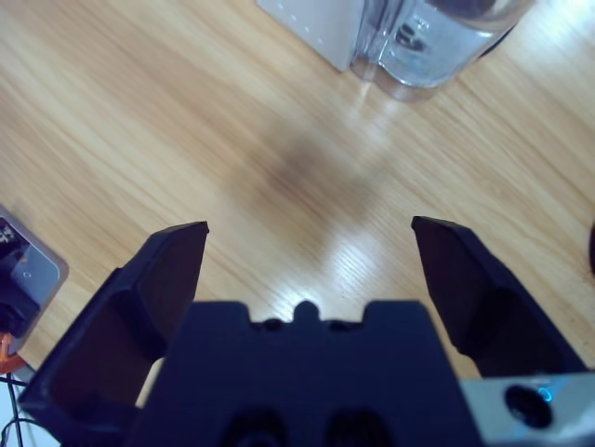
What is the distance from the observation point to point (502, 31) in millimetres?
134

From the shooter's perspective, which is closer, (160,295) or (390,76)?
(160,295)

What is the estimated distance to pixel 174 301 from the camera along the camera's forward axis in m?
0.092

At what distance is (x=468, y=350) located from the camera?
8.6 cm

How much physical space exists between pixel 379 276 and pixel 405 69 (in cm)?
15.0

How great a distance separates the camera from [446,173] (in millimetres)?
219

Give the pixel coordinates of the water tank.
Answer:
(446, 36)

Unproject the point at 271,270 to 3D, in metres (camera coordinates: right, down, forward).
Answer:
(-0.029, 0.028, 0.235)

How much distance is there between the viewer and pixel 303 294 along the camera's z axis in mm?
236

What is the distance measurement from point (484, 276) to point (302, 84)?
0.198m

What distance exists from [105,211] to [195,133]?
0.339ft

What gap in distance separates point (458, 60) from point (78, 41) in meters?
0.288

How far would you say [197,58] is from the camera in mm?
217

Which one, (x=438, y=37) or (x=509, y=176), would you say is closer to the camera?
(x=438, y=37)

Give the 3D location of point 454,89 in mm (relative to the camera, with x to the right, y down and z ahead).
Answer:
(115, -113, 212)

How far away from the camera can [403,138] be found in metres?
0.218

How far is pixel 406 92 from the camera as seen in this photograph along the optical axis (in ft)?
0.657

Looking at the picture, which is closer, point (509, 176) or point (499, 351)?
point (499, 351)
